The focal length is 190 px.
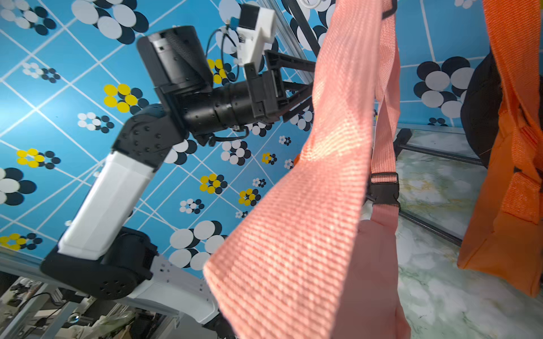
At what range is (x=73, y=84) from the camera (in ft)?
1.610

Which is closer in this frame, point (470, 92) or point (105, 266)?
point (105, 266)

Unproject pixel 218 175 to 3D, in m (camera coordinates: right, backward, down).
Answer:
(-0.249, -0.740, 0.036)

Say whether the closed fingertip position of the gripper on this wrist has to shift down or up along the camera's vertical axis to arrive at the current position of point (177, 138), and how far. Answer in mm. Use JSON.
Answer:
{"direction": "up", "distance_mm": 85}

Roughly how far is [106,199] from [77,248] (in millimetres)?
85

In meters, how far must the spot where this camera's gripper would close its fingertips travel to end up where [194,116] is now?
0.230

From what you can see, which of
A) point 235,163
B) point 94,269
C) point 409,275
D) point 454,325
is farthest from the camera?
point 235,163

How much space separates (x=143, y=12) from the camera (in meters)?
0.524

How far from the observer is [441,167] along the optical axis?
48.8 centimetres

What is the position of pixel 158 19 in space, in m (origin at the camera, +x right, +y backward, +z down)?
(-0.357, -0.543, -0.393)

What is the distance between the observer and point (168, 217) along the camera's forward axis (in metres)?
0.683

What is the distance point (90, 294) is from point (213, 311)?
25.5 cm

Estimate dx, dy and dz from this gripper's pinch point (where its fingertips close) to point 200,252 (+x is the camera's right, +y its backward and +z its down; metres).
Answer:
(-0.330, -0.670, 0.277)

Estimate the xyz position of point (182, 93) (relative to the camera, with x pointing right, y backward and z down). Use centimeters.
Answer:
(-13.3, -25.2, -9.0)

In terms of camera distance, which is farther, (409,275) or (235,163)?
(235,163)

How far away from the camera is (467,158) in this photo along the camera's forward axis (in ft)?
1.508

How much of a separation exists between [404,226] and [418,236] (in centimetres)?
3.3

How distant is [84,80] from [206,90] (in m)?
0.498

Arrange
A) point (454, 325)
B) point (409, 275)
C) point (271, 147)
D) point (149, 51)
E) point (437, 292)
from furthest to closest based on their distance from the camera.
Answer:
point (271, 147) > point (409, 275) > point (437, 292) > point (454, 325) > point (149, 51)

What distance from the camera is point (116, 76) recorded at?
0.527 metres

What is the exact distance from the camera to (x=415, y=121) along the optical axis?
0.621 m

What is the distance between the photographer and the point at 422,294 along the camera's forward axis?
1.199 ft

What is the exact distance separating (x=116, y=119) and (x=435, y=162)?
89.4 cm

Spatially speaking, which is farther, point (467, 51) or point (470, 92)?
point (467, 51)

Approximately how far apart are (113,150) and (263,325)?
28.9 cm

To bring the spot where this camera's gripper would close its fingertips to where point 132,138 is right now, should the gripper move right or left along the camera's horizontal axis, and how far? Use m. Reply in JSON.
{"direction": "left", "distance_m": 0.190}

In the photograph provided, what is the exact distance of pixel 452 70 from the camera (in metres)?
0.454
